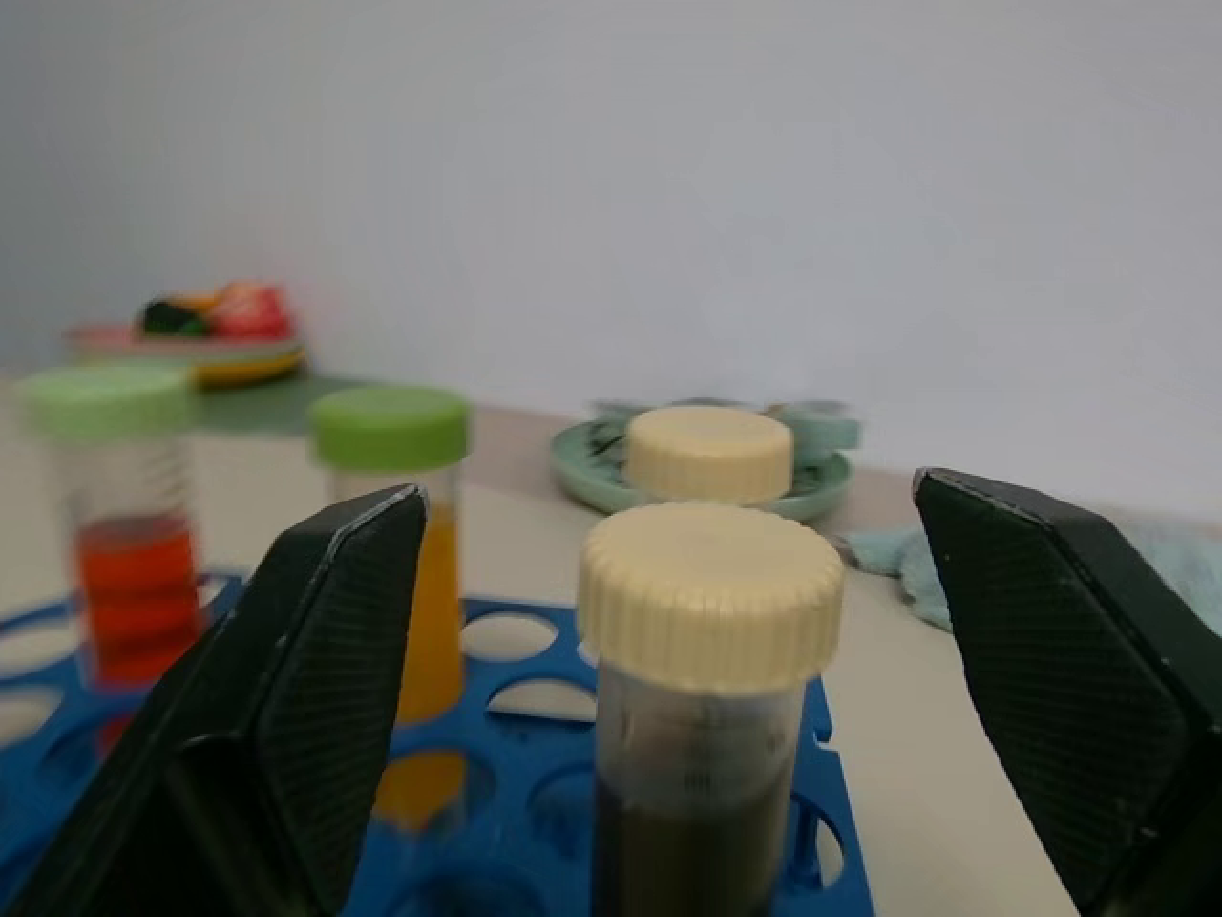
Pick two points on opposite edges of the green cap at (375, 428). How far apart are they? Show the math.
True size ≈ 3.1 cm
Edge pixels: (314, 428), (466, 428)
Apparent size = 466 - 314 = 152 px
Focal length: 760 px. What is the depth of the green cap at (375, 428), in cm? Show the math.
Depth = focal length · true size / apparent size = 760 · 3.1 / 152 = 15.5 cm
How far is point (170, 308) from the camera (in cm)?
68.7
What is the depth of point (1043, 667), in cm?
7.2
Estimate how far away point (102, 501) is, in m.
0.16
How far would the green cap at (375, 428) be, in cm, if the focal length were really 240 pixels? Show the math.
Depth = focal length · true size / apparent size = 240 · 3.1 / 152 = 4.9 cm
